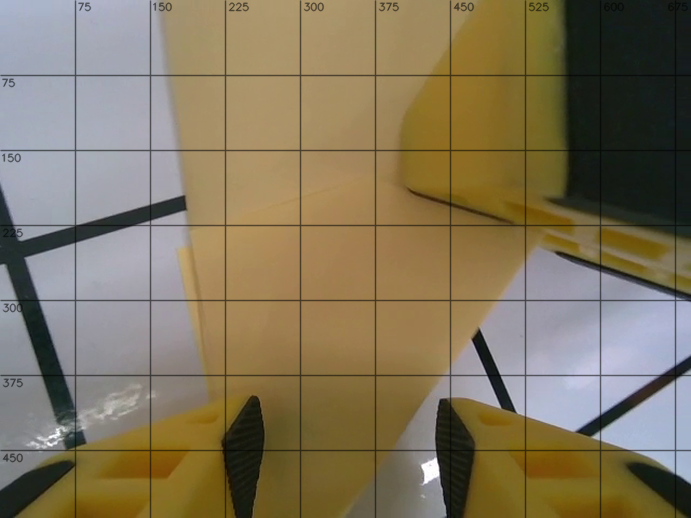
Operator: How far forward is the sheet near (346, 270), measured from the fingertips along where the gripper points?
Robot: 0.025 m forward.
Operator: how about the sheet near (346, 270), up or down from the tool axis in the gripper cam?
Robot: Move up in the image.
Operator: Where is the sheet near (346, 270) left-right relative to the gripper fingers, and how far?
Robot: 0.001 m to the left, roughly.
